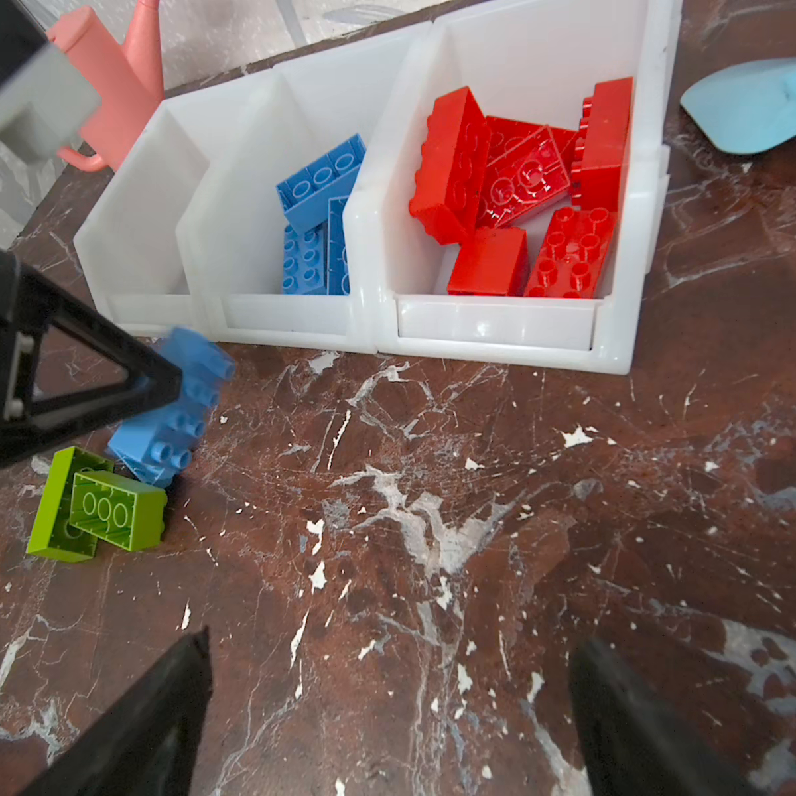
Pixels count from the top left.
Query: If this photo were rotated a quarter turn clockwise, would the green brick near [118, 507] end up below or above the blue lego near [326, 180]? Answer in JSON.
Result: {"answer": "above"}
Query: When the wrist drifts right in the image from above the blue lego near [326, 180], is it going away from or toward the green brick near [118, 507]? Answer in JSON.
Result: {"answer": "away from"}
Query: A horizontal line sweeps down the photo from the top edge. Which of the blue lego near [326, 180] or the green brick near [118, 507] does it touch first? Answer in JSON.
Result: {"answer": "the blue lego"}
